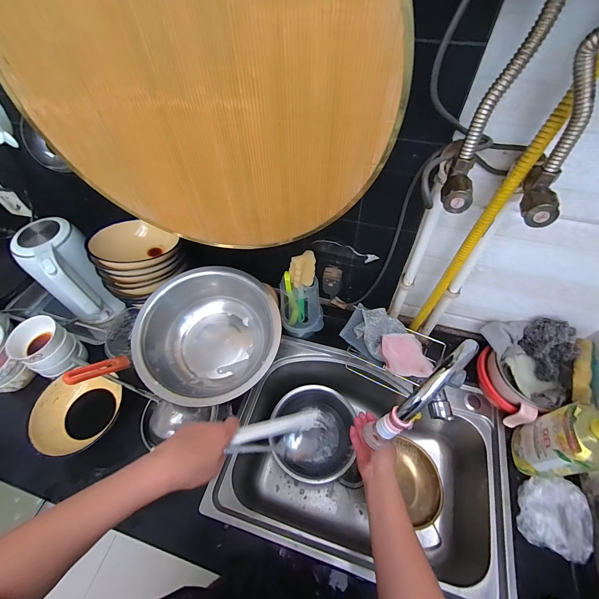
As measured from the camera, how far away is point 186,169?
428 millimetres

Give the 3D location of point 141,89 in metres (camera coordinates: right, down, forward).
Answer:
(-0.178, -0.236, 0.343)

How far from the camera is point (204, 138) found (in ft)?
1.27

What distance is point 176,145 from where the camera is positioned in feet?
1.31

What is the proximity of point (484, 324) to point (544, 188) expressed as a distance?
40.9 centimetres

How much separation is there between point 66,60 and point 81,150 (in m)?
0.11

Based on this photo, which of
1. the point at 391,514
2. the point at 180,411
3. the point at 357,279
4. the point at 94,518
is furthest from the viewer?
the point at 357,279

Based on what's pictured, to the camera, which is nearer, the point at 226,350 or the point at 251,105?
the point at 251,105

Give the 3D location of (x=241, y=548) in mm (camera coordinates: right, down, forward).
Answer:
(-107, 460, 565)

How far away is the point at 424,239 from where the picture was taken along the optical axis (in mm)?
544

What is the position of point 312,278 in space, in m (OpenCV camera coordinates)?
(0.028, -0.047, 0.675)

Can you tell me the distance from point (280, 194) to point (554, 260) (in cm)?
48.9

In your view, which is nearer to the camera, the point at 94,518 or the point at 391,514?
the point at 94,518

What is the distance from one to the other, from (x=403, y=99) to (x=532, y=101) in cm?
16.9

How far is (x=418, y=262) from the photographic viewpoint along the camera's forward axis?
1.921 ft

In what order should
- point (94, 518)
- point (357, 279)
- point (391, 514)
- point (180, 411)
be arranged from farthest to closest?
point (357, 279), point (180, 411), point (391, 514), point (94, 518)

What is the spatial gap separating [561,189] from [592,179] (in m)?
0.03

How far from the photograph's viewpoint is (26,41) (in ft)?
1.03

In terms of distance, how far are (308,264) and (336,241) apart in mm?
77

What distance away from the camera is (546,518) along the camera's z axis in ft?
1.87

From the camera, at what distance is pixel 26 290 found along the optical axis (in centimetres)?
89.0

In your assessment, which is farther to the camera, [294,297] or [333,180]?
[294,297]

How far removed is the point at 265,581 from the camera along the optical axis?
540mm
